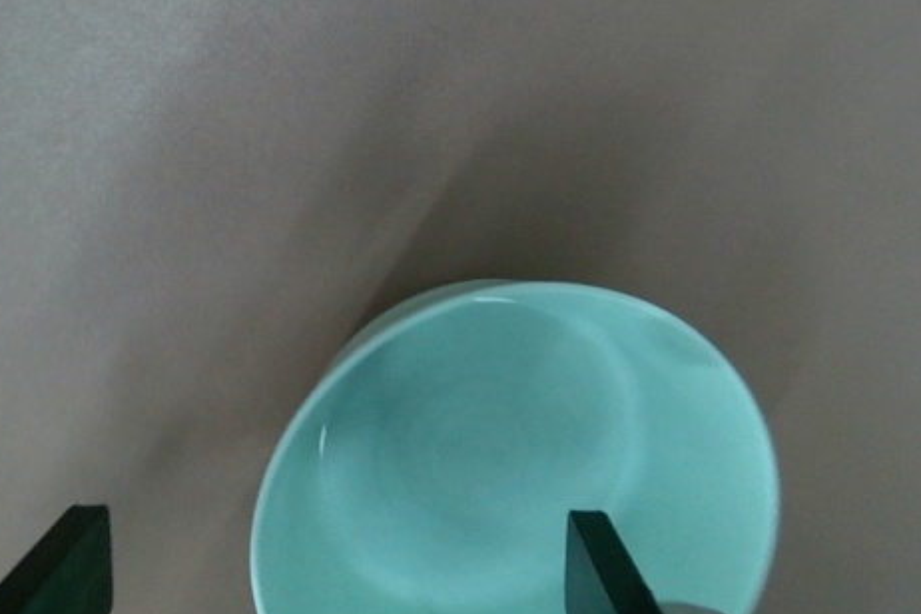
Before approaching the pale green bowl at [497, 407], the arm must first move 3.8 cm right and 1.4 cm up.
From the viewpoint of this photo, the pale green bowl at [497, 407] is 19.9 cm away.
